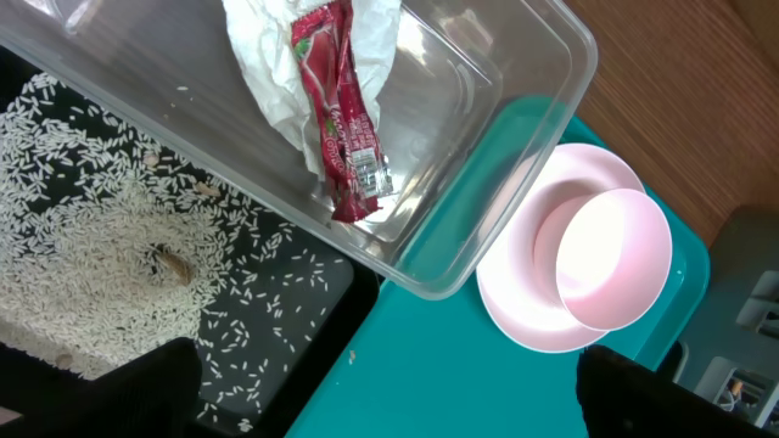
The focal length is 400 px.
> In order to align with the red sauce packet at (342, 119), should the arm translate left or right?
The red sauce packet at (342, 119)? left.
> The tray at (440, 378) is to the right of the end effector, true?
yes
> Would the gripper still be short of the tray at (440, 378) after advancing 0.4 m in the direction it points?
no
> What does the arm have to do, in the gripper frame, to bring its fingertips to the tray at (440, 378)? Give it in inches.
Go 1.7 in right, 8.1 in down and 7.1 in forward.
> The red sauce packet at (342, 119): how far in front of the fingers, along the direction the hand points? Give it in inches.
Close to 7.3 in.
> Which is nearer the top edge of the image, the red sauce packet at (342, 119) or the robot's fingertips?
The red sauce packet at (342, 119) is closer to the top edge than the robot's fingertips.
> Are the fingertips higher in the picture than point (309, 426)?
Yes.
